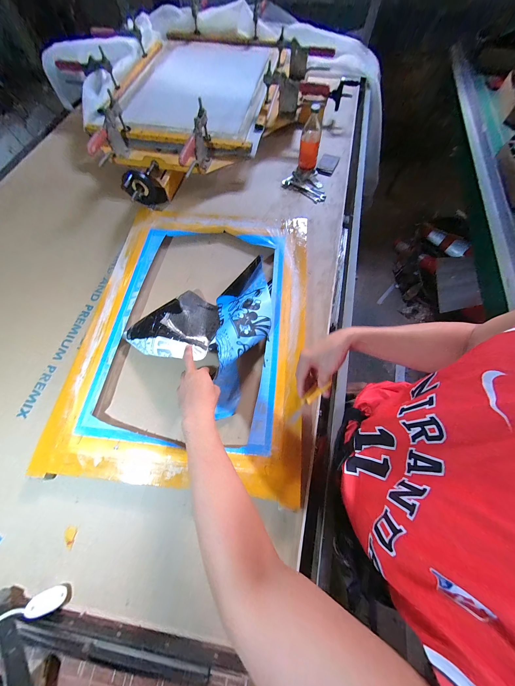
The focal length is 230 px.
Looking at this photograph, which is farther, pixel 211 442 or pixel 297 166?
pixel 297 166

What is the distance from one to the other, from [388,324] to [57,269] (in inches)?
72.36

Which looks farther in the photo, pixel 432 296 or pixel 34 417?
pixel 432 296

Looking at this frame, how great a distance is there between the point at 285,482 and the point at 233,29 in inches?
69.00

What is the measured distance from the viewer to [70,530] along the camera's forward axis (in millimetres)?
448

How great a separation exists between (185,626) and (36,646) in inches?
8.32

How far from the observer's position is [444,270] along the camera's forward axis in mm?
1549

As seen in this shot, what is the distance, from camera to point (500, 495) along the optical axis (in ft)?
0.576

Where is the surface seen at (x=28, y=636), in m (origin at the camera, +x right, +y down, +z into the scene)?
(-0.345, 0.442, 0.352)

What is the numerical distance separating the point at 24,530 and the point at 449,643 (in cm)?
65.6

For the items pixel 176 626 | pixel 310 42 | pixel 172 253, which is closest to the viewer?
pixel 176 626

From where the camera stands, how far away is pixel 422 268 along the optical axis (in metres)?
1.597

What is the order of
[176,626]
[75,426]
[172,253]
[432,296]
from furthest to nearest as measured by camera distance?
[432,296] > [172,253] > [75,426] > [176,626]

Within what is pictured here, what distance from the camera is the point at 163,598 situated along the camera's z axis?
0.405m

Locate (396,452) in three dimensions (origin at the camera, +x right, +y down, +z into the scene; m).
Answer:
(0.199, 0.156, 0.333)

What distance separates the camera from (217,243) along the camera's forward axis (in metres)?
0.711

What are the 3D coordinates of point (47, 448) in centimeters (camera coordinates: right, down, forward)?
(-42.6, 21.3, 47.3)

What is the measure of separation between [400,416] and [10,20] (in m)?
2.454

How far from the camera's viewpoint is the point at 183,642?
38.0cm

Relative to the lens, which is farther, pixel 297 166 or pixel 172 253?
pixel 297 166

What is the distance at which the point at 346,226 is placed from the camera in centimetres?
95.3

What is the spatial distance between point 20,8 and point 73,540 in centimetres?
238.8

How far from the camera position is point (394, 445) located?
0.345 metres
